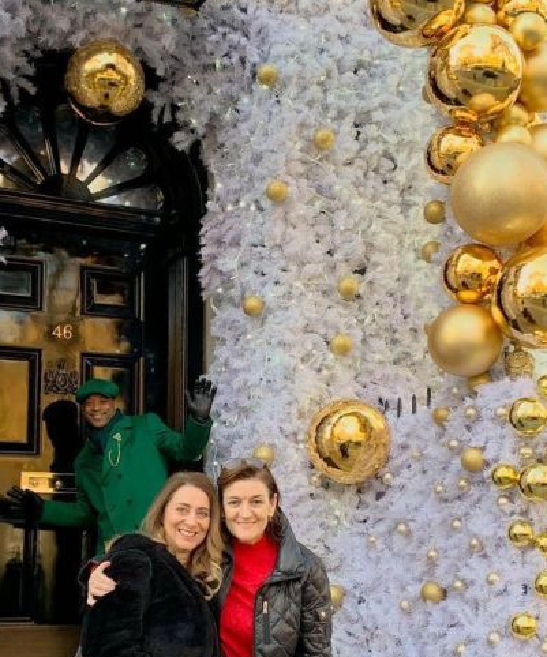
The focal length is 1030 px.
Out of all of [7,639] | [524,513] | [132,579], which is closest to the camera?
[132,579]

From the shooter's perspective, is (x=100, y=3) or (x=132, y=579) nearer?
(x=132, y=579)

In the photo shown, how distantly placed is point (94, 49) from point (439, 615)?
3.59 metres

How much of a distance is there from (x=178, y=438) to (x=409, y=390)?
1.51m

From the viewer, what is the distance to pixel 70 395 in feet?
20.3

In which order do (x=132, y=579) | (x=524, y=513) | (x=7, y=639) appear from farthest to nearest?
(x=7, y=639), (x=524, y=513), (x=132, y=579)

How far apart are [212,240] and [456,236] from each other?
1.56 m

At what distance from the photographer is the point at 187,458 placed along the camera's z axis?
5.33m

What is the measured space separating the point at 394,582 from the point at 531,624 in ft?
3.47

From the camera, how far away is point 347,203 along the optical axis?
6.10 m

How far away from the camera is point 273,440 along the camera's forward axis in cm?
565

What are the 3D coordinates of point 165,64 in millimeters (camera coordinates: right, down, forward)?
(-649, -1581, 6173)

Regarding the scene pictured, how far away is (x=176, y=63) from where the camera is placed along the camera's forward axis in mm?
6209

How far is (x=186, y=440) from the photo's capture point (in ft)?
17.4

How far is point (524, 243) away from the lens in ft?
15.4

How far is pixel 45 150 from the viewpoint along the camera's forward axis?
249 inches

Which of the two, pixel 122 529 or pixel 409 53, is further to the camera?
pixel 409 53

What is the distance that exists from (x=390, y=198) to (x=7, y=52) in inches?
93.8

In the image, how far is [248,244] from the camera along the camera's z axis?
5.91 meters

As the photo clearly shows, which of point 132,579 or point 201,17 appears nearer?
point 132,579

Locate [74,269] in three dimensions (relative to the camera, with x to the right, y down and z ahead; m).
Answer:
(-1.25, -0.37, 6.40)

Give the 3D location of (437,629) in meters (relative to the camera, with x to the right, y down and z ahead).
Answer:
(0.79, 1.45, 4.96)

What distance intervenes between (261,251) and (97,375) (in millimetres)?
1337
